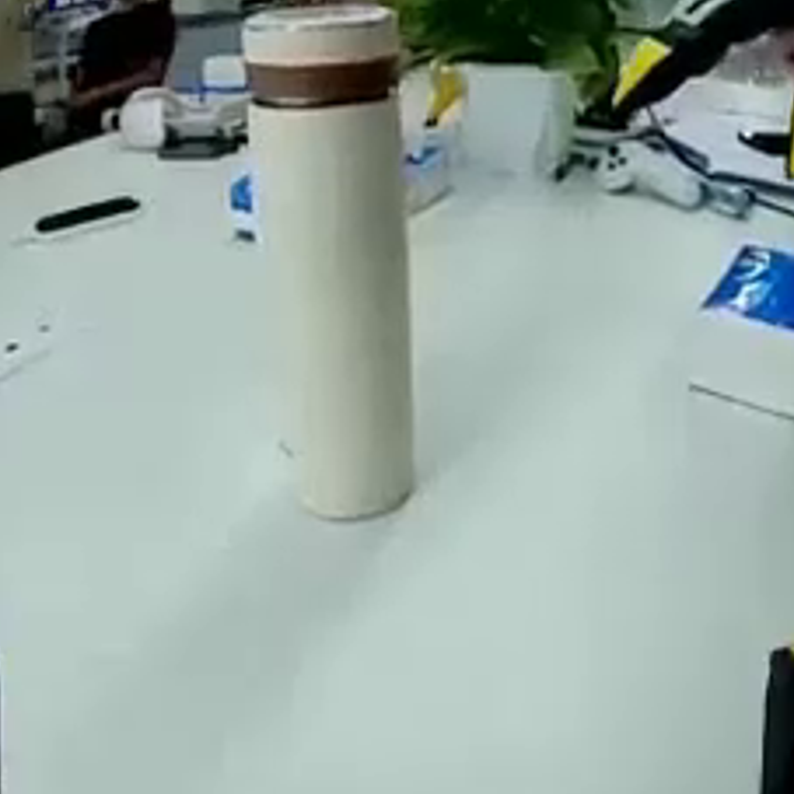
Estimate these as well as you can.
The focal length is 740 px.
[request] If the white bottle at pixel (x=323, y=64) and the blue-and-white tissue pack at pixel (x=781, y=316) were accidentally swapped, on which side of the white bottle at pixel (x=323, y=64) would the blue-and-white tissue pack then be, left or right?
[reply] left
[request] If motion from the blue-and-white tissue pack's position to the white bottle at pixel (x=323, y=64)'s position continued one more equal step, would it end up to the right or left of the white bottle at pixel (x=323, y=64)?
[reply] left
